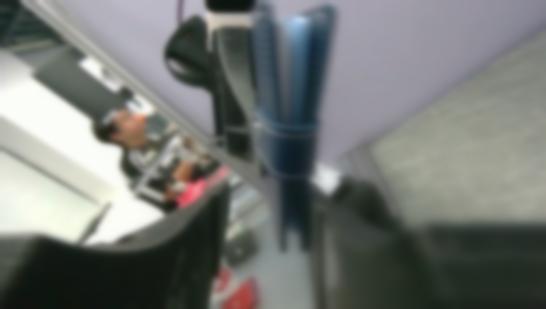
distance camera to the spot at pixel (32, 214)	2389 millimeters
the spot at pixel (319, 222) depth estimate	101 millimeters
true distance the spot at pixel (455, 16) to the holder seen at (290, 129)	694 millimeters
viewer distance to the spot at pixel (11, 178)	2441 millimeters
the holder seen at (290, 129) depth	104 millimeters
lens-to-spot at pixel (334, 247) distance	76 millimeters
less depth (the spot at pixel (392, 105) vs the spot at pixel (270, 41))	The spot at pixel (270, 41)
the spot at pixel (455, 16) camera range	605 millimeters
